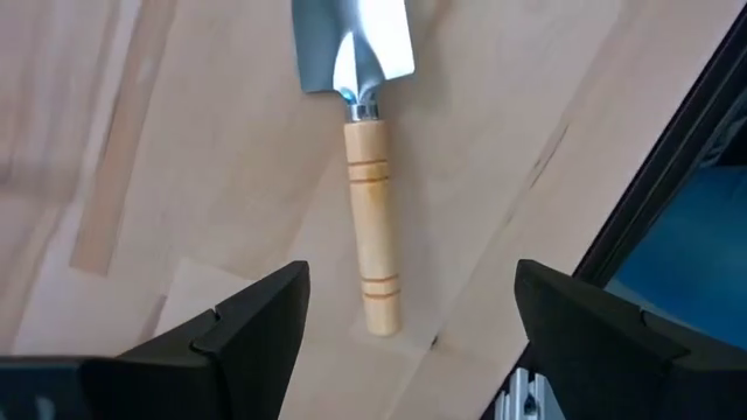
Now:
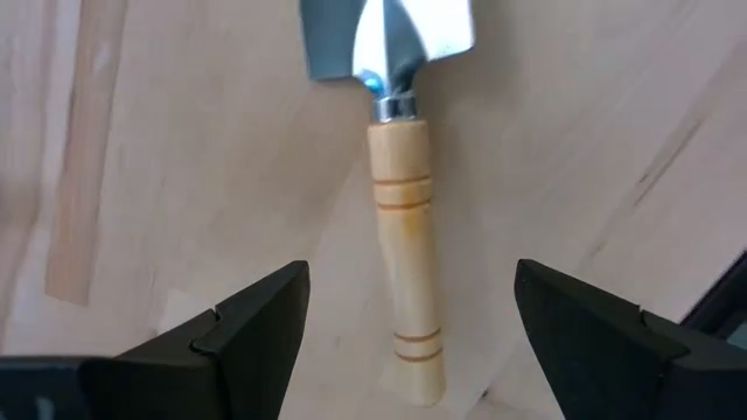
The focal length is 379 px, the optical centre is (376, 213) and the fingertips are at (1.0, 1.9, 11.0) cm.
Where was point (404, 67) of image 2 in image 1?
[369, 83]
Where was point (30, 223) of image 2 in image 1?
[67, 202]
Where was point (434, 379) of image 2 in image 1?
[393, 314]
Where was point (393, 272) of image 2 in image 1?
[362, 229]
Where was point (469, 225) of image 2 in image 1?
[417, 199]
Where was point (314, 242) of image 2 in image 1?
[300, 217]
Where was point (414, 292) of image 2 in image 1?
[377, 244]
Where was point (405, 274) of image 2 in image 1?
[370, 230]
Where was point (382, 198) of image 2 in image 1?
[353, 176]
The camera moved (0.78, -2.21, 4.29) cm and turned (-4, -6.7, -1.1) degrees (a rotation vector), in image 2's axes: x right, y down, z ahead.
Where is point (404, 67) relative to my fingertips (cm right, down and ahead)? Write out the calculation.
Same point in image 1: (369, 83)
Lens distortion: small
With the camera's turn undone = (369, 83) rotated by (4, 6.7, 1.1) degrees = (417, 52)
Shift in y = 52 − 67 = -15 px
Pixels from centre = 52 − 213 = -161 px
Depth = (focal length × move down − pixels from centre × move ahead) ÷ shift = (379 × (-2.21) − (-161) × 4.29) ÷ (-15) = (-837.59 − (-690.69)) ÷ (-15) = -146.9 ÷ (-15) = 9.8 cm
Right of the camera = (x − centre x) × depth ÷ focal length = (404 − 376) × 9.8 ÷ 379 = 0.7 cm
Down from the camera = (y − centre y) × depth ÷ focal length = (67 − 213) × 9.8 ÷ 379 = -3.8 cm
Offset = (right, down, depth) − fingertips = (0.7, -3.8, 9.8) − (1.0, 1.9, 11.0) = (-0.3, -5.7, -1.2) cm
If I closed now, would that point be between the fingertips? no
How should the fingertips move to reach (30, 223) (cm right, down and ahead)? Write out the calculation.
Same point in image 1: (67, 202)
Lens distortion: small
With the camera's turn undone = (67, 202) rotated by (4, 6.7, 1.1) degrees = (134, 172)
Shift in x = 134 − 30 = 104 px
Pixels from centre = 134 − 376 = -242 px
Depth = (focal length × move right − pixels from centre × move ahead) ÷ shift = (379 × 0.78 − (-242) × 4.29) ÷ 104 = (295.62 − (-1038.18)) ÷ 104 = 1333.8 ÷ 104 = 12.8 cm
Right of the camera = (x − centre x) × depth ÷ focal length = (30 − 376) × 12.8 ÷ 379 = -11.7 cm
Down from the camera = (y − centre y) × depth ÷ focal length = (223 − 213) × 12.8 ÷ 379 = 0.3 cm
Offset = (right, down, depth) − fingertips = (-11.7, 0.3, 12.8) − (1.0, 1.9, 11.0) = (-12.7, -1.6, 1.8) cm
If I closed now, would that point be between the fingertips? no
